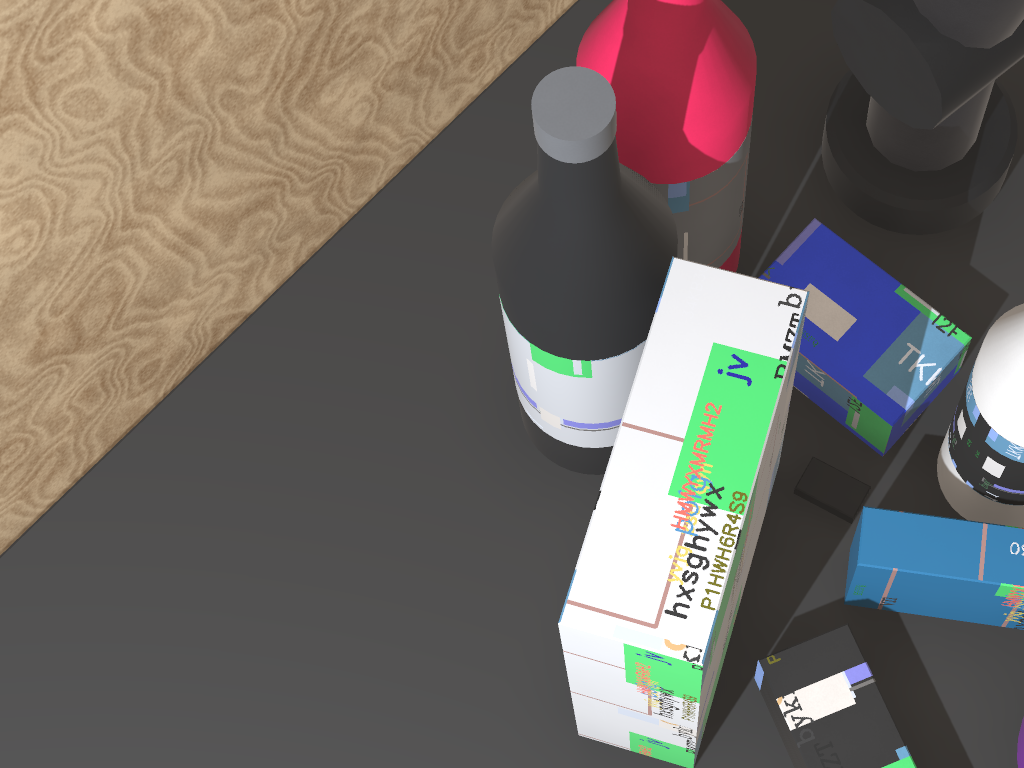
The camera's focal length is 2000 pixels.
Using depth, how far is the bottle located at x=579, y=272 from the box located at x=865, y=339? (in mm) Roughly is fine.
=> 216
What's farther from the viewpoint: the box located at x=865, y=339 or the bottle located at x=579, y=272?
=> box
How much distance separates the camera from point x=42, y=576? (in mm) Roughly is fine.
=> 975
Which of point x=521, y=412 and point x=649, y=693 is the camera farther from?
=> point x=521, y=412
